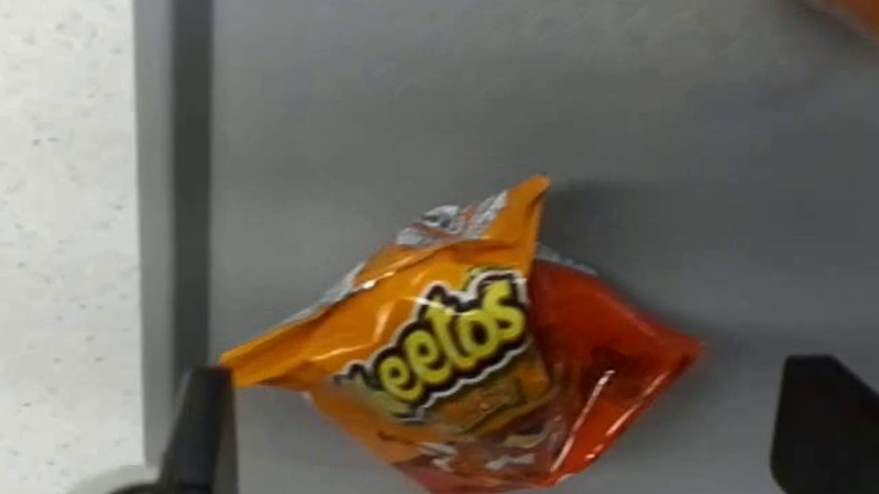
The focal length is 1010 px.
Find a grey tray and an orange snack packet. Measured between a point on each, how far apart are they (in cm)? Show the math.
Grey tray: pixel (457, 7), depth ~ 28.9 cm
Orange snack packet: pixel (469, 352), depth ~ 27.1 cm
Offset across the image ~ 9.8 cm
Depth offset = 28.9 - 27.1 = 1.8 cm
Total distance = sqrt(offset across the image**2 + depth offset**2) = sqrt(9.8**2 + 1.8**2) = 10.0 cm
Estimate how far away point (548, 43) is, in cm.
29.1
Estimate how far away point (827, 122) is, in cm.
29.4
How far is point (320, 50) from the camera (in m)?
0.298
